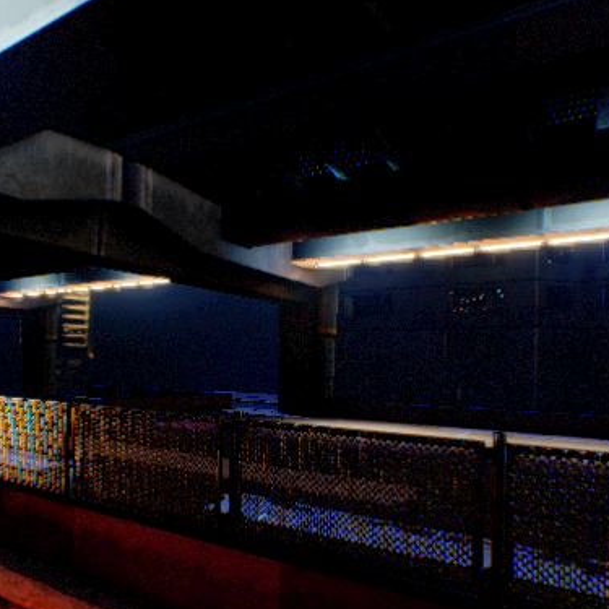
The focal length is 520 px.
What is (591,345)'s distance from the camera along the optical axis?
34589 mm

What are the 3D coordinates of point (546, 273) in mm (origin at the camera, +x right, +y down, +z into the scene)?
(15072, -1659, 34875)

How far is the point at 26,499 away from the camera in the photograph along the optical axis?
6528 mm

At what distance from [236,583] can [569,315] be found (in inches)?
1374

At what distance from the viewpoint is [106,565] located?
5665 millimetres

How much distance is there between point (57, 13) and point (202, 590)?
316 inches

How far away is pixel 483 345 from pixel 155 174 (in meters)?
25.9

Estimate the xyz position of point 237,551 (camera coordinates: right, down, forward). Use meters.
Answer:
(-0.66, 2.43, 4.82)

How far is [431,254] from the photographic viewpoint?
74.7 ft

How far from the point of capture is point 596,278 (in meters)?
34.8

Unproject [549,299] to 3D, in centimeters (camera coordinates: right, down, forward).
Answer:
(1560, -2, 3544)

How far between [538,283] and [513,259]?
7.08 ft

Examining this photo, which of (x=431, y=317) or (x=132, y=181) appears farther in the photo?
(x=431, y=317)

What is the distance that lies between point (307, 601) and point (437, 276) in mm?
34603

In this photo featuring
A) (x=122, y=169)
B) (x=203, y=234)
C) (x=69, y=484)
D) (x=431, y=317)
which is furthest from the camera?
(x=431, y=317)

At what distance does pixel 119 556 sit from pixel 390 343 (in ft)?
112

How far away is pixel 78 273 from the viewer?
3262 centimetres

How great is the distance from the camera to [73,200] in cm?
1444

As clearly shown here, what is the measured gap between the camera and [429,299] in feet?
123

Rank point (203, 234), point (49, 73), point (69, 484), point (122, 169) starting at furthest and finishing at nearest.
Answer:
1. point (203, 234)
2. point (122, 169)
3. point (49, 73)
4. point (69, 484)

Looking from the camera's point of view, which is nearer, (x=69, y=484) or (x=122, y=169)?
(x=69, y=484)

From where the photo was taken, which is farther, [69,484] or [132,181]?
[132,181]

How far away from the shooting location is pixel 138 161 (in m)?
17.9
